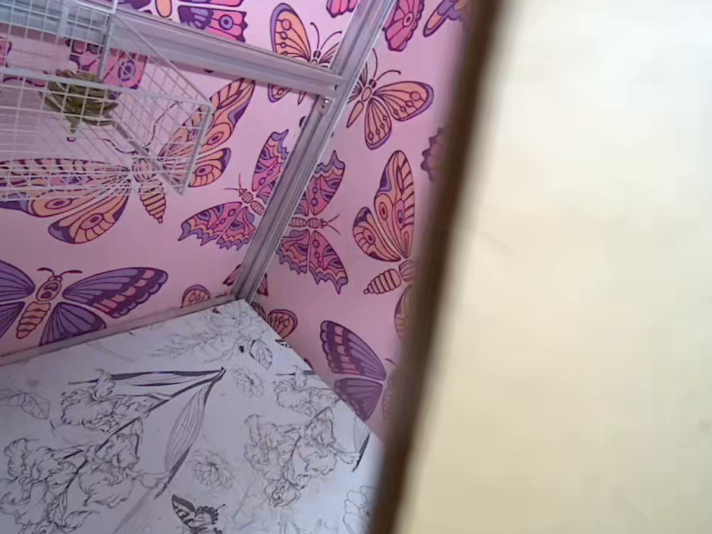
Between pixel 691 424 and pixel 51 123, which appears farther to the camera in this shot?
pixel 51 123

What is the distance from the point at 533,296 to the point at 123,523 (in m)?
0.588

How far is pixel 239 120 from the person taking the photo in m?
0.736

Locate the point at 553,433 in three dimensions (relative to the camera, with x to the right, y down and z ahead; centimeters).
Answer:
(3.3, 2.6, 8.5)

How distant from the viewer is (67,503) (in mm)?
508

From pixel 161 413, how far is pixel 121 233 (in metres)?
0.231

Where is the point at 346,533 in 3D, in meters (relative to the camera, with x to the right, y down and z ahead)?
(-0.014, 0.336, 0.658)

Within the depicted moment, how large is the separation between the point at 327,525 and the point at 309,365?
342mm

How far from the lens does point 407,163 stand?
0.812 metres

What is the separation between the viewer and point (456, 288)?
0.197 ft

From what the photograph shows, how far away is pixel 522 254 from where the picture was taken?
64 mm

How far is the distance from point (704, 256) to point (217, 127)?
0.690 meters

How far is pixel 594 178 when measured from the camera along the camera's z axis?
0.217 ft

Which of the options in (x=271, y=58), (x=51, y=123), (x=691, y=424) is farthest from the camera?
(x=271, y=58)

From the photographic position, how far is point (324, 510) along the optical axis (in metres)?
0.670

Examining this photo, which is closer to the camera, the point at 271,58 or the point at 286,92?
the point at 271,58

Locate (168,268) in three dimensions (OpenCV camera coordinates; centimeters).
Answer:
(-29.6, 0.6, 79.4)

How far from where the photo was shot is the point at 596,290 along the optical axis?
0.076 m

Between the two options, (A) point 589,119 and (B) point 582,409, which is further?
(B) point 582,409

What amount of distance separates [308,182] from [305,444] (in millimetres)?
421

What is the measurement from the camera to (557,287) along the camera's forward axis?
71mm

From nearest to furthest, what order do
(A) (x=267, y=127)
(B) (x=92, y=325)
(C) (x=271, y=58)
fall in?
(C) (x=271, y=58) < (B) (x=92, y=325) < (A) (x=267, y=127)

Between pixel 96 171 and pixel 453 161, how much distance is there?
629 mm
